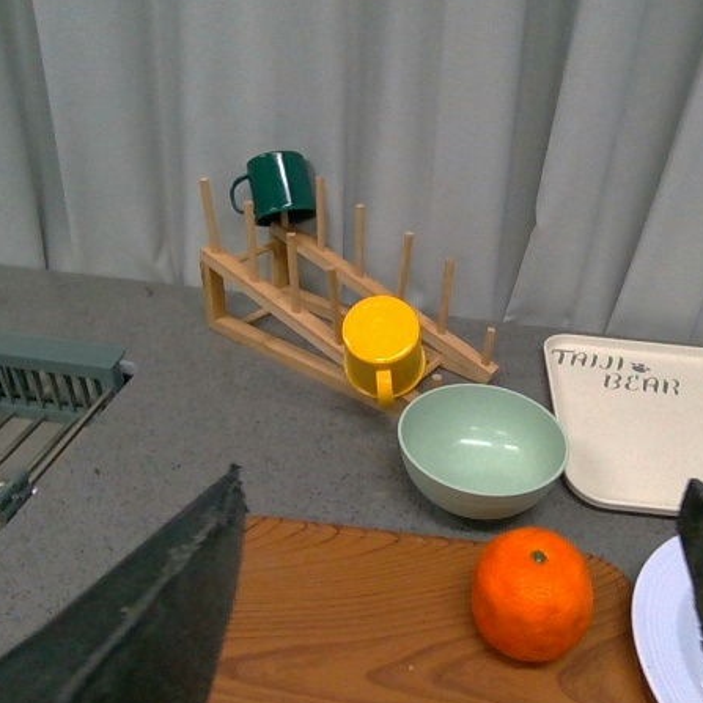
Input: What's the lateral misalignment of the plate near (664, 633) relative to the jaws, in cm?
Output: 16.1 cm to the right, approximately.
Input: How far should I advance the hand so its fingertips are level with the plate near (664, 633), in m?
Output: Looks like 0.186 m.
